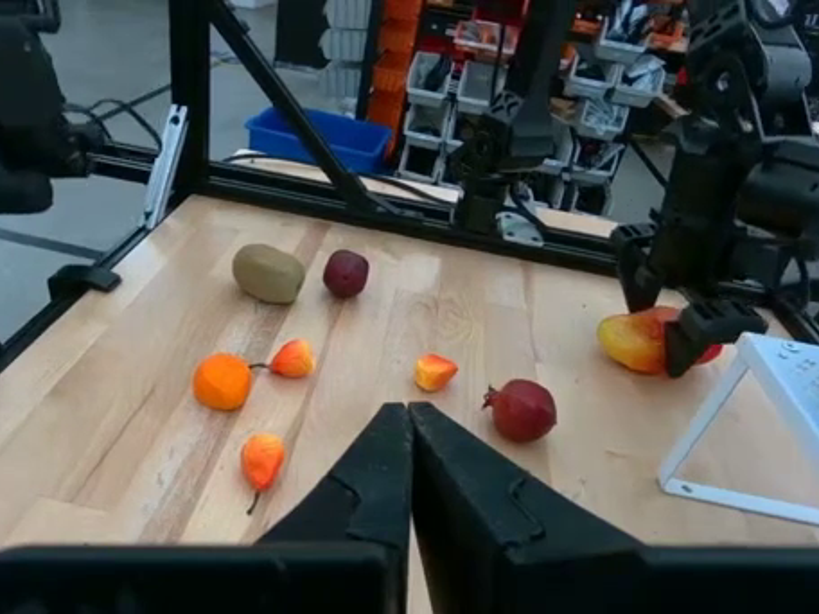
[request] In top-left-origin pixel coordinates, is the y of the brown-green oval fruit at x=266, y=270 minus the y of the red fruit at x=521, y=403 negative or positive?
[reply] negative
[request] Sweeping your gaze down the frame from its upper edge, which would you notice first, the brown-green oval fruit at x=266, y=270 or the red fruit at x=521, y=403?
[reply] the brown-green oval fruit
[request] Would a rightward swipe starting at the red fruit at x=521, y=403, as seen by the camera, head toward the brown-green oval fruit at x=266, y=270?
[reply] no
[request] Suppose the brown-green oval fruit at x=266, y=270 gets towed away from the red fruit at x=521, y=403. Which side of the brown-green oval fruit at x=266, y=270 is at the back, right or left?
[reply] right
